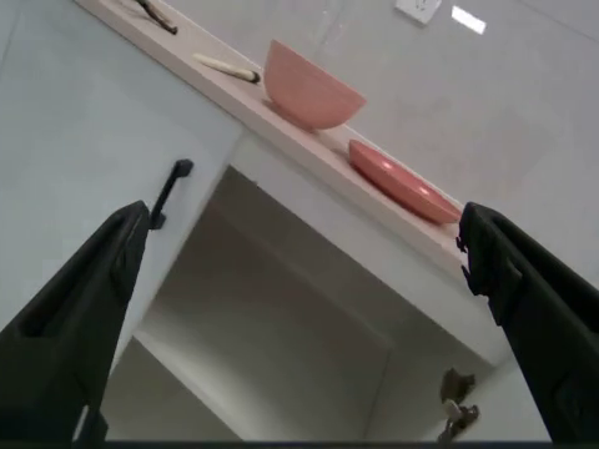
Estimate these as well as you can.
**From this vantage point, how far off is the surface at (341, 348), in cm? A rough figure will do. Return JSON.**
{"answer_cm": 82}

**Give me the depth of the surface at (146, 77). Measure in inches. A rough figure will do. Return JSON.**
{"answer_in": 19}

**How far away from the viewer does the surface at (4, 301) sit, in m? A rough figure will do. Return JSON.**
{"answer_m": 0.67}

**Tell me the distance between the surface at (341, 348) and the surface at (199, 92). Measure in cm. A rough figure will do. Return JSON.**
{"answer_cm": 58}

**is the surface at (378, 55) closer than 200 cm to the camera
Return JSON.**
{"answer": true}

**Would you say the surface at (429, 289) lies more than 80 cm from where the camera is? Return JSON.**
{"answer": false}

